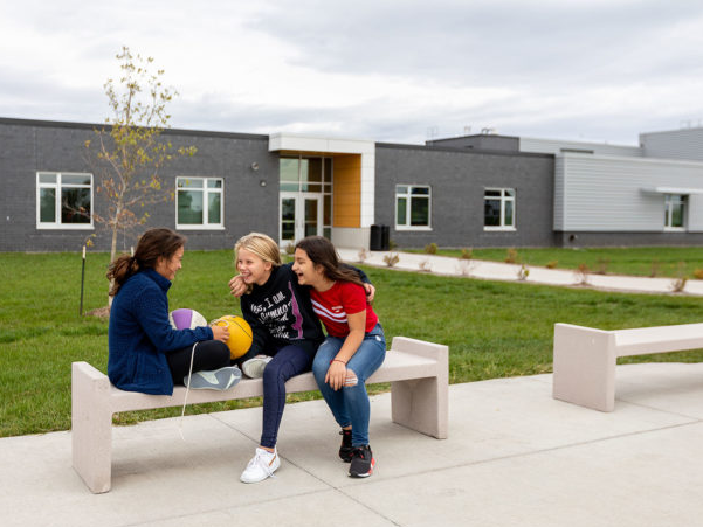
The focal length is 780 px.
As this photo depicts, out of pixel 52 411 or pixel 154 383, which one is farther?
pixel 52 411

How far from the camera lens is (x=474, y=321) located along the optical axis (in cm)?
1116

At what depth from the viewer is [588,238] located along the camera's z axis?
35104 mm

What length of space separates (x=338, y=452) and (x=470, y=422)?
45.5 inches

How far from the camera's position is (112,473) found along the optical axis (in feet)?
14.5

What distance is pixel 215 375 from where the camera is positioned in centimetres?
436

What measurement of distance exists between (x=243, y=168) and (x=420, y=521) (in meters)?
24.3

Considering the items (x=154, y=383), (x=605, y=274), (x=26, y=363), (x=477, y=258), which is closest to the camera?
(x=154, y=383)

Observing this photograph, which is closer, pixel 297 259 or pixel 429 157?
pixel 297 259

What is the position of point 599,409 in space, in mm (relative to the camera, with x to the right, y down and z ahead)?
(1881, 1108, 5964)

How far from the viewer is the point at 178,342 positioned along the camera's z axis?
424cm

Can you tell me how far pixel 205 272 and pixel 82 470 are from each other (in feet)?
43.8

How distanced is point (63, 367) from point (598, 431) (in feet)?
15.5

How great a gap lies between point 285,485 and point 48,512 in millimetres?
1187

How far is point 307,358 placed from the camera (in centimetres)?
469

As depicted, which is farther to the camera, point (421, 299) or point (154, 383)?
point (421, 299)

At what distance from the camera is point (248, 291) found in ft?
15.4

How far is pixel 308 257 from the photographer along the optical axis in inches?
178

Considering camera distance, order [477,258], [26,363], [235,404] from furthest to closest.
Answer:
[477,258]
[26,363]
[235,404]

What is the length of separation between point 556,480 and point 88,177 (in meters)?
22.5

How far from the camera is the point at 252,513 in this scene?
3.79 metres

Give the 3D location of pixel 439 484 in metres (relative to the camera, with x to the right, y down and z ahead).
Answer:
(0.47, 1.19, 4.24)

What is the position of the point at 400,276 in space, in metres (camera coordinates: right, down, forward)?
(1.10, 0.29, 17.55)
